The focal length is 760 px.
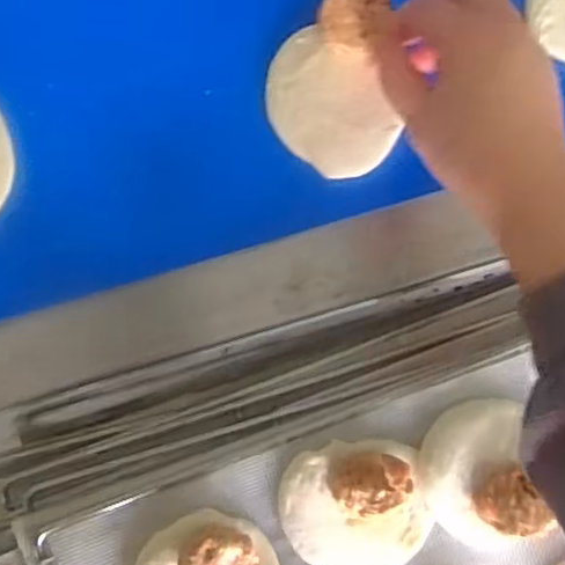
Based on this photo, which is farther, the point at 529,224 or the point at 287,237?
the point at 287,237

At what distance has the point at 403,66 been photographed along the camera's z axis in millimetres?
412

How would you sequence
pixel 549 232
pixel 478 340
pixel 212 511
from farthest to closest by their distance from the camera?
1. pixel 478 340
2. pixel 212 511
3. pixel 549 232

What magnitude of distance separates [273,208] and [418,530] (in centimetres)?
20.6

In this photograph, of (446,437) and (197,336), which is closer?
(446,437)

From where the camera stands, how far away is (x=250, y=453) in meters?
0.425

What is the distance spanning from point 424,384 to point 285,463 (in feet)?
0.299

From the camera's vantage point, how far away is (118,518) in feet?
1.319

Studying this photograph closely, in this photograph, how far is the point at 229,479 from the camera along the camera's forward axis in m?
0.415

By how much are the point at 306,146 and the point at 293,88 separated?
34mm

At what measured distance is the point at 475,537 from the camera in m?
0.446

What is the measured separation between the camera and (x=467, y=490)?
435 mm

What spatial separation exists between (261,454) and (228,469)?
0.020 meters

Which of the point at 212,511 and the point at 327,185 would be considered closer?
the point at 212,511

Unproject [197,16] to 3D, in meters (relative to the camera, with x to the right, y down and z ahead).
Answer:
(-0.050, -0.153, 0.449)

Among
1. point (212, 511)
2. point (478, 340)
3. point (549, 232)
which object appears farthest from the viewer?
point (478, 340)

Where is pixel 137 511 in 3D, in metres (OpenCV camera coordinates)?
(-0.080, 0.126, 0.404)

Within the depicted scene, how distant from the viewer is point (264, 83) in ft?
1.506

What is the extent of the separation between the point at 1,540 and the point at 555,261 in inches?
12.77

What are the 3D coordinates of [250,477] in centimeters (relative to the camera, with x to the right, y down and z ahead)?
(-1.8, 10.9, 41.7)

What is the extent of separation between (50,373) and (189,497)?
13.0 cm

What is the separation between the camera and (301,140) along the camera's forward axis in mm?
459

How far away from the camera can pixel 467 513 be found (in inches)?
17.34
